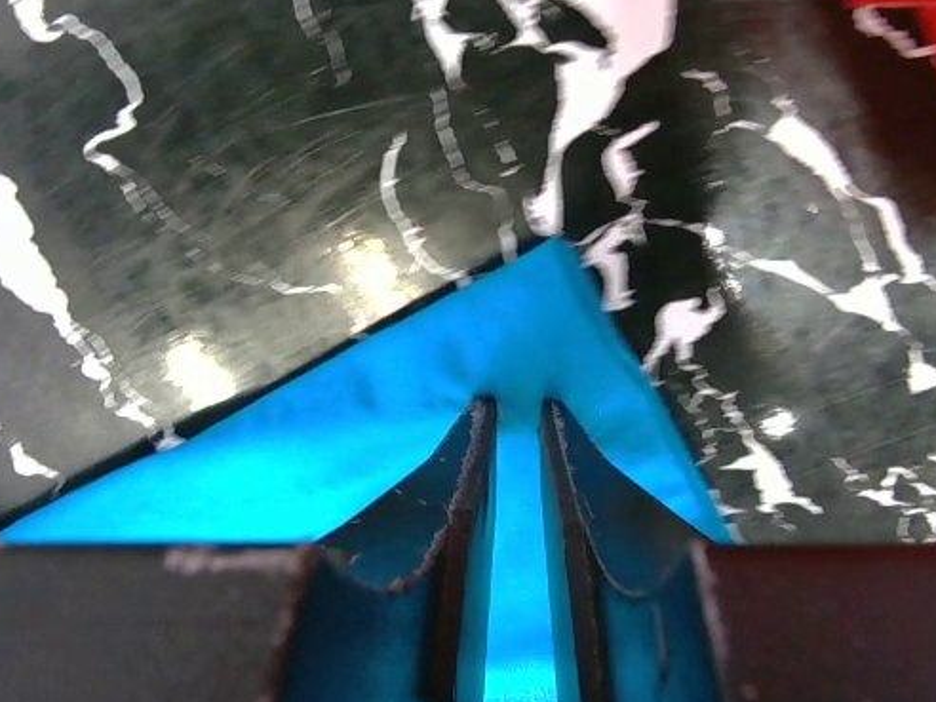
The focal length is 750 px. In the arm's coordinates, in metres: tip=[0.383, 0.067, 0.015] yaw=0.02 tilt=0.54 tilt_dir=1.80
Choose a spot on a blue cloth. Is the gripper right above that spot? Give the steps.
Blue cloth: at (282, 470)
Spot straight below the gripper: (519, 409)
Offset right in the picture: about -0.052 m
Offset up in the picture: about -0.018 m
Picture right, in the arm's axes = (cos(yaw), sin(yaw)) = (cos(0.02), sin(0.02)) = (1.000, 0.020)
Picture up, in the arm's axes = (-sin(yaw), cos(yaw)) = (-0.020, 1.000)
Move = offset right * picture right + offset up * picture up = -0.052 * (1.000, 0.020) + (-0.018) * (-0.020, 1.000) = (-0.052, -0.019) m
Target = tip + move = (0.383, 0.067) + (-0.052, -0.019) = (0.331, 0.048) m
Distance to move = sqrt((-0.052)^2 + (-0.019)^2) = 0.055 m
Lined up (within 0.02 m)? 0.055 >= 0.02, so no
